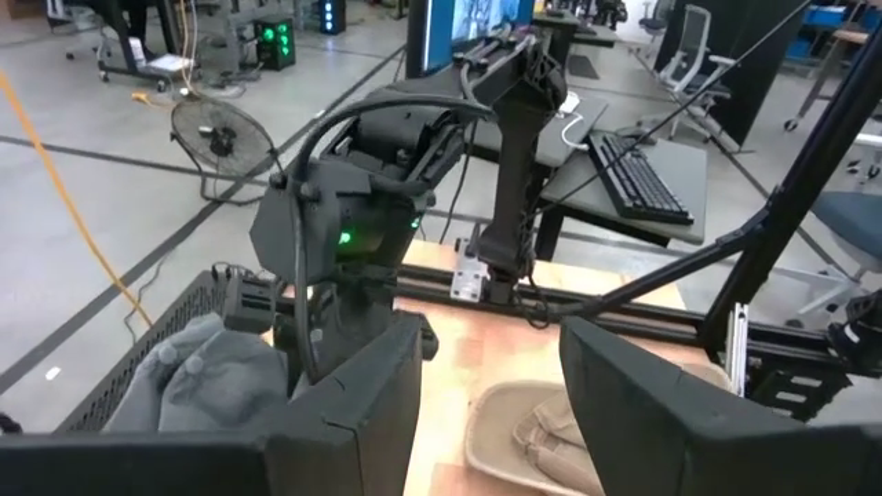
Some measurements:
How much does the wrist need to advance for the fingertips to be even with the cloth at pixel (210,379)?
9.8 inches.
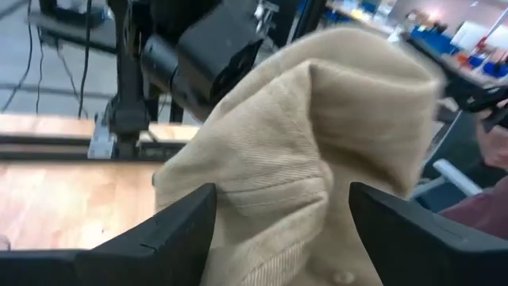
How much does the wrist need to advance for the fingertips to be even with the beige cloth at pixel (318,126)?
0.7 inches.
